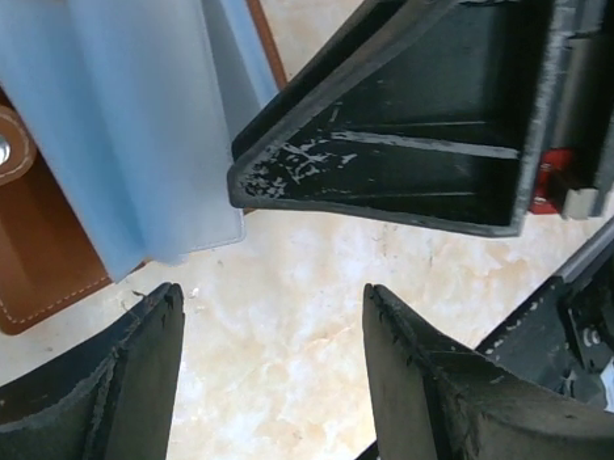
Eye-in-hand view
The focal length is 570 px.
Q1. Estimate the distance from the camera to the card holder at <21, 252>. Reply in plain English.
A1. As far as I can tell, the card holder at <21, 252> is 16.5 cm from the camera.

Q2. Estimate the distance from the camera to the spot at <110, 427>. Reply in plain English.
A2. As far as I can tell, the spot at <110, 427> is 8.2 cm from the camera.

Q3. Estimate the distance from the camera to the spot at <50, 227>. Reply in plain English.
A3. As far as I can tell, the spot at <50, 227> is 17.2 cm from the camera.

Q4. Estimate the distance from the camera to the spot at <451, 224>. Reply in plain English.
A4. As far as I can tell, the spot at <451, 224> is 15.6 cm from the camera.

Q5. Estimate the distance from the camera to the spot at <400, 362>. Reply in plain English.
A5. As far as I can tell, the spot at <400, 362> is 10.6 cm from the camera.

